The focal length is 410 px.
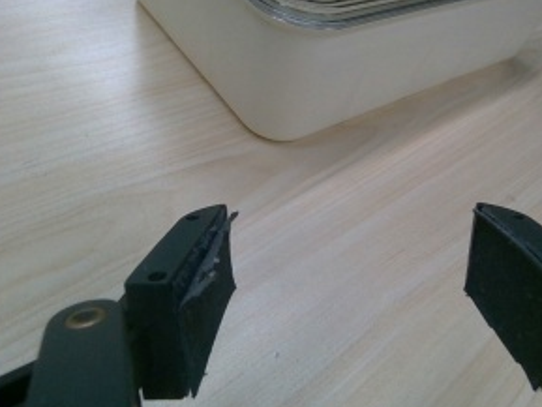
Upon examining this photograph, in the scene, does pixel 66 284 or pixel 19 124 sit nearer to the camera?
pixel 66 284

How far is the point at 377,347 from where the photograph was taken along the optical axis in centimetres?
17.1

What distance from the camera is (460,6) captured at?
0.696 feet

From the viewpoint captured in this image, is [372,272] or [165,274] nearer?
[165,274]

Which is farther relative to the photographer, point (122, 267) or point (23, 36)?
point (23, 36)

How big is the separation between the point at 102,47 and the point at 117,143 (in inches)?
3.27

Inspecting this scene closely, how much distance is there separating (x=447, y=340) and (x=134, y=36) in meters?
0.258

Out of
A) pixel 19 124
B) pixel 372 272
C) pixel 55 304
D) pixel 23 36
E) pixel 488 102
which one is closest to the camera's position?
pixel 55 304

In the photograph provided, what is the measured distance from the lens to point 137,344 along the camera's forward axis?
0.071 meters

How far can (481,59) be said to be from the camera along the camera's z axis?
30.0cm

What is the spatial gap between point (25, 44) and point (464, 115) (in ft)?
0.939

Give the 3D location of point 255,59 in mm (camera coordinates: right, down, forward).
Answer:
(-7, -68, 194)

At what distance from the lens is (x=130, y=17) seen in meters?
0.287

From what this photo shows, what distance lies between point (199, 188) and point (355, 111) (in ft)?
0.355

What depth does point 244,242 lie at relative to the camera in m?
0.193

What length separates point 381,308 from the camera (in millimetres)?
182

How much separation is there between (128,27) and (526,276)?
282 mm

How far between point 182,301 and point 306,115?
0.544 feet

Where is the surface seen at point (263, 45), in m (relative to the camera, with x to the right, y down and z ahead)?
(-0.003, -0.071, 0.184)

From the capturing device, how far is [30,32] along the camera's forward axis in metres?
0.262

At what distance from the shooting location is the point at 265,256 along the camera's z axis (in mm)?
191

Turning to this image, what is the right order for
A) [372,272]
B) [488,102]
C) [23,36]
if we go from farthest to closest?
[488,102], [23,36], [372,272]

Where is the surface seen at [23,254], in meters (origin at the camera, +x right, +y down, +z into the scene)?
(-0.101, 0.021, 0.176)
